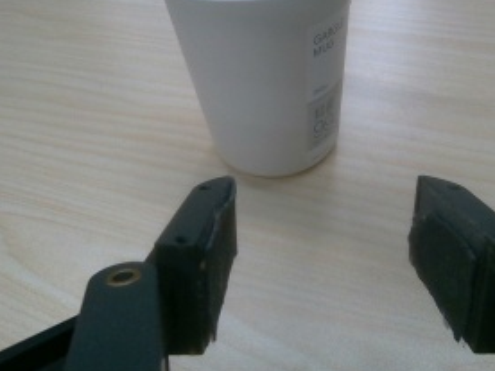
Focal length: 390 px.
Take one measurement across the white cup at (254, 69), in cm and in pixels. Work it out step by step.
Real span ≈ 6.5 cm
Edge pixels: (189, 69), (341, 69)
Span in pixels = 341 − 189 = 152 px
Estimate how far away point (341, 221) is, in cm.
18.6
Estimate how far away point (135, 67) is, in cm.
28.0
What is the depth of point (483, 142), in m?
0.213
